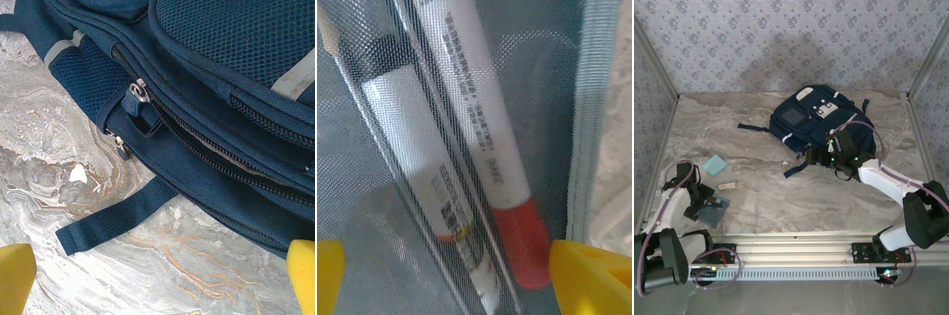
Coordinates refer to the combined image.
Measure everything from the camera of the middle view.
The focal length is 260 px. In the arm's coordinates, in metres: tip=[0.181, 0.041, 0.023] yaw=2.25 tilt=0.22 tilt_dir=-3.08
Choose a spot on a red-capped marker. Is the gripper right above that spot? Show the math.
Red-capped marker: pixel (521, 243)
Spot straight below the gripper: (445, 248)
Gap right in the picture ~ 0.028 m
Gap up in the picture ~ 0.002 m
Picture right, in the arm's axes = (cos(yaw), sin(yaw)) = (cos(2.25), sin(2.25)) = (-0.628, 0.778)
Picture up, in the arm's axes = (-sin(yaw), cos(yaw)) = (-0.778, -0.628)
Move = gap right * picture right + gap up * picture up = 0.028 * (-0.628, 0.778) + 0.002 * (-0.778, -0.628) = (-0.019, 0.021) m
Target = tip + move = (0.181, 0.041) + (-0.019, 0.021) = (0.162, 0.062) m
Length of the move = sqrt((-0.019)**2 + 0.021**2) = 0.028 m
Lined up (within 0.02 m)? 0.028 >= 0.02, so no
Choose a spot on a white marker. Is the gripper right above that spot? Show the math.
White marker: pixel (413, 164)
Spot straight below the gripper: (445, 248)
Gap right in the picture ~ -0.011 m
Gap up in the picture ~ 0.033 m
Picture right, in the arm's axes = (cos(yaw), sin(yaw)) = (cos(2.25), sin(2.25)) = (-0.628, 0.778)
Picture up, in the arm's axes = (-sin(yaw), cos(yaw)) = (-0.778, -0.628)
Move = gap right * picture right + gap up * picture up = -0.011 * (-0.628, 0.778) + 0.033 * (-0.778, -0.628) = (-0.019, -0.029) m
Target = tip + move = (0.181, 0.041) + (-0.019, -0.029) = (0.162, 0.012) m
Length of the move = sqrt((-0.019)**2 + (-0.029)**2) = 0.035 m
Lined up (within 0.02 m)? 0.035 >= 0.02, so no
